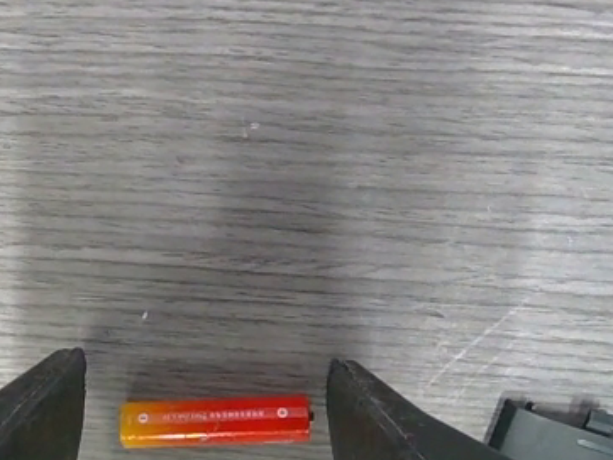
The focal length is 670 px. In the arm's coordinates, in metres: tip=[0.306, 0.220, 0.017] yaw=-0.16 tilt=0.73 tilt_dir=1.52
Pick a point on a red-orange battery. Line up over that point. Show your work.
Red-orange battery: pixel (249, 420)
Going straight down, the gripper lands at: (205, 367)
Gap right in the picture ≈ 0.012 m
Gap up in the picture ≈ -0.009 m
Picture right, in the arm's axes = (cos(yaw), sin(yaw)) = (cos(-0.16), sin(-0.16)) = (0.987, -0.159)
Picture up, in the arm's axes = (-sin(yaw), cos(yaw)) = (0.159, 0.987)
Move = gap right · picture right + gap up · picture up = 0.012 · (0.987, -0.159) + (-0.009) · (0.159, 0.987) = (0.010, -0.011) m
Target = tip + move = (0.306, 0.220) + (0.010, -0.011) = (0.316, 0.209) m
Length of the move = √(0.010² + (-0.011)²) = 0.015 m
Lined up to begin with (within 0.02 m)? 0.015 < 0.02, so yes
